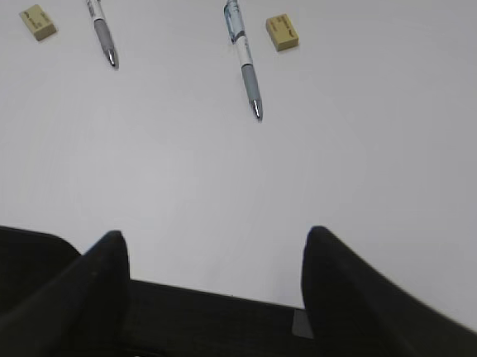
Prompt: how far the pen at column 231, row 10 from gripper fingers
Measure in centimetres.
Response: About 33.4 centimetres straight-line.

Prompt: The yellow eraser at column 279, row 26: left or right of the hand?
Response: It's right for the yellow eraser at column 279, row 26.

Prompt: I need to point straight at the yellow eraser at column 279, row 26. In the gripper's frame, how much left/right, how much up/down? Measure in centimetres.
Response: Move 6.5 centimetres to the right and 4.1 centimetres up.

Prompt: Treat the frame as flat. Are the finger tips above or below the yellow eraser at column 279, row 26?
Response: The finger tips appear below the yellow eraser at column 279, row 26 in the frame.

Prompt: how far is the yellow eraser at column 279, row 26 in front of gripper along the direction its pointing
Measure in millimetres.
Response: Approx. 307 millimetres.

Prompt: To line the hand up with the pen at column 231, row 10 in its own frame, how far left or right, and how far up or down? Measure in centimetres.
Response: To line the gripper up with the pen at column 231, row 10 in its own frame, it should move 2.1 centimetres to the right and 5.5 centimetres up.

